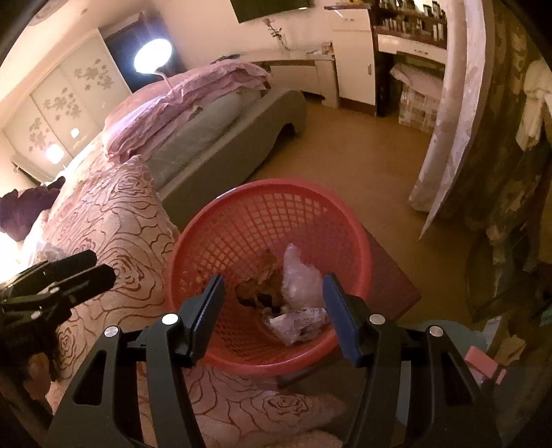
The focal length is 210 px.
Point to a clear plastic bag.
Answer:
[298, 279]

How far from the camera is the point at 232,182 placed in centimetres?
103.1

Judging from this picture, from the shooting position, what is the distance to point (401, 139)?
3.351 feet

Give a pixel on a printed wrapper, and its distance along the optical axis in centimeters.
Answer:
(297, 322), 24.6 centimeters

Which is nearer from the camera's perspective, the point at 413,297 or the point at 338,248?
the point at 338,248

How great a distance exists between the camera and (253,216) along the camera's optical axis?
0.277 meters

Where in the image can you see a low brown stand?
[390, 276]

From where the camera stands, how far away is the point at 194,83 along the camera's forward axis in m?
0.761

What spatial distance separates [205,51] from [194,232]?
333.3cm

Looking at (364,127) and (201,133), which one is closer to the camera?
(201,133)

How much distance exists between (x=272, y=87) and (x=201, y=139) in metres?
0.570

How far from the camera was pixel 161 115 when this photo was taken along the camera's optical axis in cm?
72.8

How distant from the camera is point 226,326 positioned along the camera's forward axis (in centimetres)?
25.2

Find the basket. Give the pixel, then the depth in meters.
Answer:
(248, 224), 0.284 meters

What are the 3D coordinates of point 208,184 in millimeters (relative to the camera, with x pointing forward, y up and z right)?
(938, 195, -300)

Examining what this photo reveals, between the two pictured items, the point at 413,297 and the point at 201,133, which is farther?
the point at 201,133

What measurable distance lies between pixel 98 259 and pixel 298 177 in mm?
946

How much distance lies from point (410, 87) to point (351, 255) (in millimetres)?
1308

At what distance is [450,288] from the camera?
53.6cm

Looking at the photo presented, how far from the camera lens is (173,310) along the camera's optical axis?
0.600 feet

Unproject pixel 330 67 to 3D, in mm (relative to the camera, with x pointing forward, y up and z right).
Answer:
(1094, 1074, 381)
